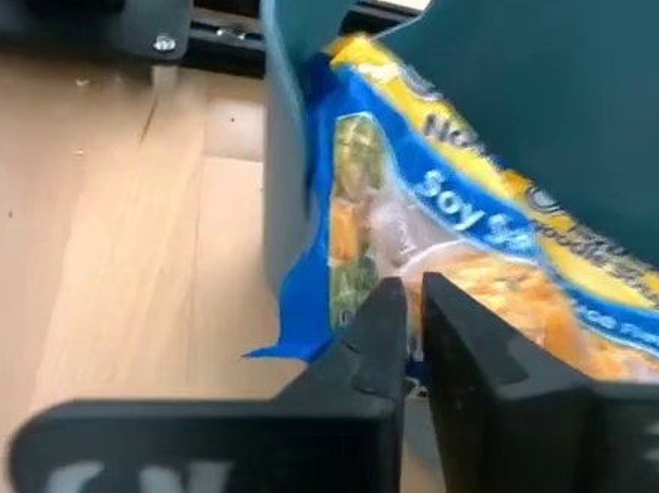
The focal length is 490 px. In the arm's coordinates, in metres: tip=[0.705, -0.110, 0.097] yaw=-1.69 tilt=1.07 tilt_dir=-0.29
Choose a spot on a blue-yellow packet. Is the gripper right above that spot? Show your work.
Blue-yellow packet: pixel (480, 256)
Spot straight below the gripper: (311, 429)
Offset right in the picture ≈ 0.021 m
Offset up in the picture ≈ 0.019 m
Picture right, in the arm's axes = (cos(yaw), sin(yaw)) = (cos(-1.69), sin(-1.69)) = (-0.119, -0.993)
Picture up, in the arm's axes = (-sin(yaw), cos(yaw)) = (0.993, -0.119)
Move = offset right × picture right + offset up × picture up = 0.021 × (-0.119, -0.993) + 0.019 × (0.993, -0.119) = (0.016, -0.023) m
New position = tip + move = (0.705, -0.110) + (0.016, -0.023) = (0.721, -0.133) m
Length of the move = √(0.016² + (-0.023)²) = 0.028 m
Lined up (within 0.02 m)? 0.028 ≥ 0.02, so no
